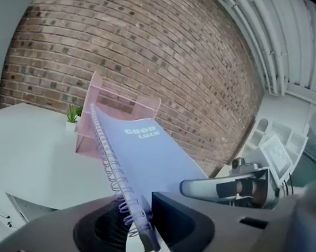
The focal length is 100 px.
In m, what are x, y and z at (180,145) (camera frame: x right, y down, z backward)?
(0.237, 0.201, -1.078)

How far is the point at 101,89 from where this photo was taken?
266 mm

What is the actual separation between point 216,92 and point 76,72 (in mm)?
1246

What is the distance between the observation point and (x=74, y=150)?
0.29 metres

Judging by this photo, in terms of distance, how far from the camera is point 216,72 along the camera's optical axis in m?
0.97

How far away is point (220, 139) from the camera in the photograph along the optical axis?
1.43 metres

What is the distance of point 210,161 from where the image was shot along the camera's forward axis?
5.062 feet

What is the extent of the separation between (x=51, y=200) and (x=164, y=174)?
26.3cm

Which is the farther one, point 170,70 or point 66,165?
point 170,70

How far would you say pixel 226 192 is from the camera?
0.11m

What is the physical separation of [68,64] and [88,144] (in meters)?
0.54

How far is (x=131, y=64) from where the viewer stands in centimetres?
62.9

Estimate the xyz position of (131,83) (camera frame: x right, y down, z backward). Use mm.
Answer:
(-173, -298, -669)

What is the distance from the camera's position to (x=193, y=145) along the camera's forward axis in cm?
118.1

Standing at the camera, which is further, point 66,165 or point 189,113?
point 189,113

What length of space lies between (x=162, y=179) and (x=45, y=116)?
67.8 centimetres

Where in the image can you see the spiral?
[119, 181]

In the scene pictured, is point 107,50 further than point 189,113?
No
